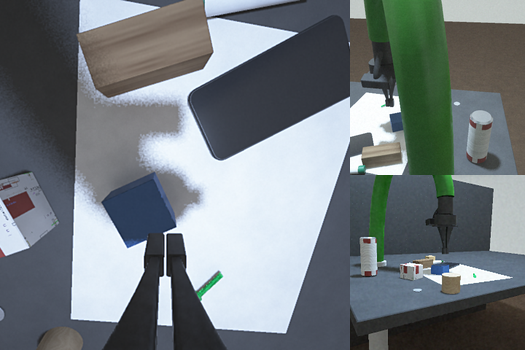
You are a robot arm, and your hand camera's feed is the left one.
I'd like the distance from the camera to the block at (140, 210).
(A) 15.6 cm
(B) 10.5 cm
A
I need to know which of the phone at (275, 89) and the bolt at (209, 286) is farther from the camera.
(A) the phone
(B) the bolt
B
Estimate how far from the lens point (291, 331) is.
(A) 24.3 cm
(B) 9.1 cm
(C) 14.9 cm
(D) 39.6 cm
A
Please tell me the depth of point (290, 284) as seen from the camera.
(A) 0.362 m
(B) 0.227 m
B
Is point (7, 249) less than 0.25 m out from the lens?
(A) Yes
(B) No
A
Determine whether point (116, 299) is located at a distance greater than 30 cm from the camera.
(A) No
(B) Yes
A
